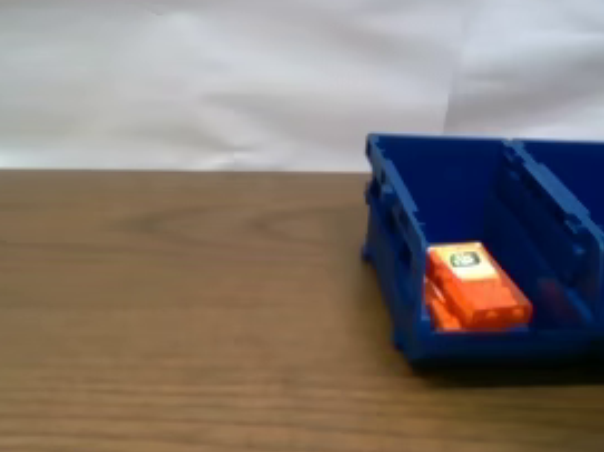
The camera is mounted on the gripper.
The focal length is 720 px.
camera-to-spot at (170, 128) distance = 24 inches
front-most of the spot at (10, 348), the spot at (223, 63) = the spot at (10, 348)
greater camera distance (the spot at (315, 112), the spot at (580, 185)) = the spot at (315, 112)
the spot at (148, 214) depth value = 22 inches
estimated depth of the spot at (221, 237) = 21 inches
